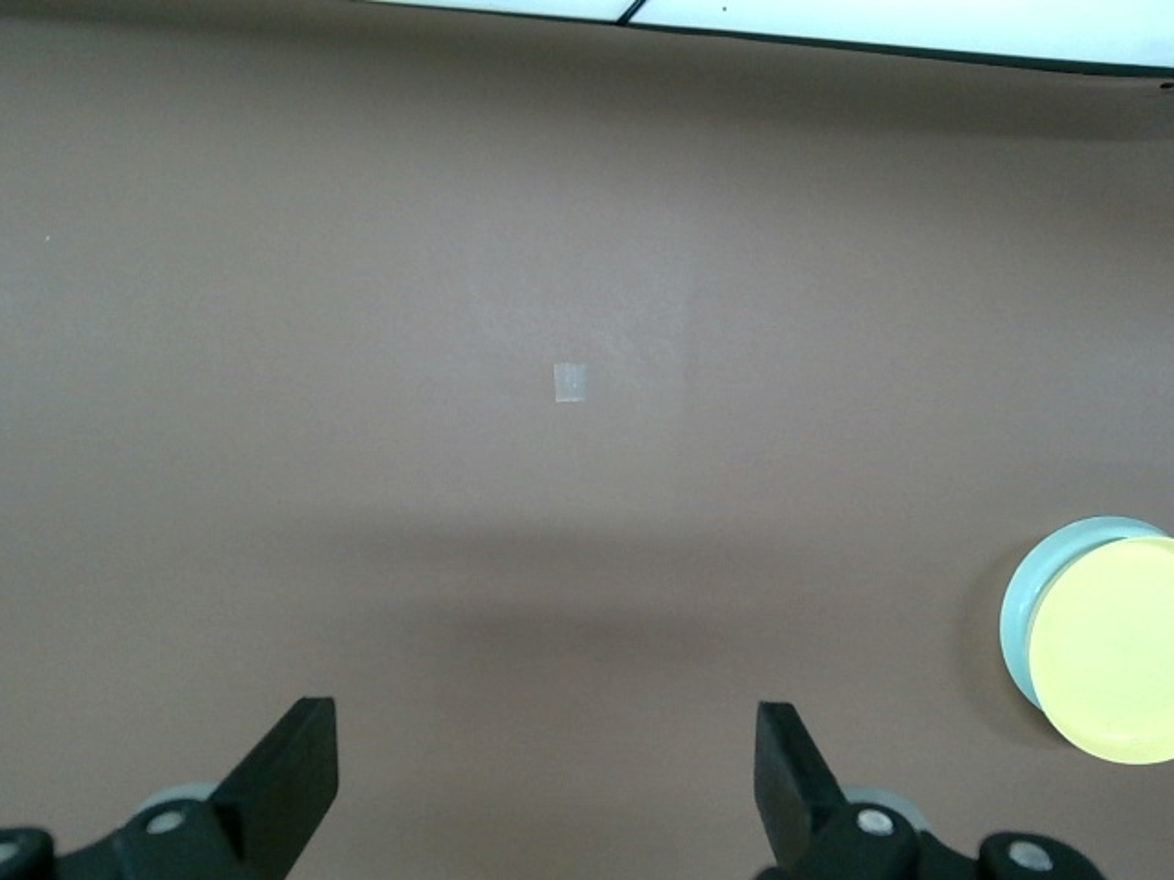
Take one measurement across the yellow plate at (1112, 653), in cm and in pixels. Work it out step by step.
Actual size ~ 17.6 cm
Edges: (1101, 547), (1101, 758)
Size in the image = 758 - 547 = 211 px
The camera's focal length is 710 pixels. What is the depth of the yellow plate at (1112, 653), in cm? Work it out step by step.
Distance from the camera = focal length * actual size / size in the image = 710 * 17.6 / 211 = 59.2 cm
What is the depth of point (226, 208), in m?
0.553
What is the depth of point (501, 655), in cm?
58.4
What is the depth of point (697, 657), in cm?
58.8
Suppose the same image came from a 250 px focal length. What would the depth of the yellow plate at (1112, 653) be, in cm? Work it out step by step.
Distance from the camera = focal length * actual size / size in the image = 250 * 17.6 / 211 = 20.9 cm
